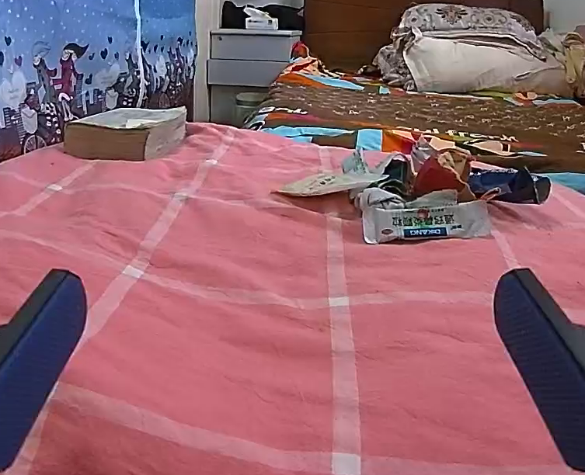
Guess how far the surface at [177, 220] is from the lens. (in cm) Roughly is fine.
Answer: 30cm
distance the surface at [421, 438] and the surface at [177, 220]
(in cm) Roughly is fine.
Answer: 20cm
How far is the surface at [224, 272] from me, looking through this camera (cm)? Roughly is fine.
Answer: 25cm
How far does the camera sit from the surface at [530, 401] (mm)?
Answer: 163mm
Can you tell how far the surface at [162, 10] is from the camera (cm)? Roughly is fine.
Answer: 140cm
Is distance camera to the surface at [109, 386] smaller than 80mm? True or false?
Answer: False
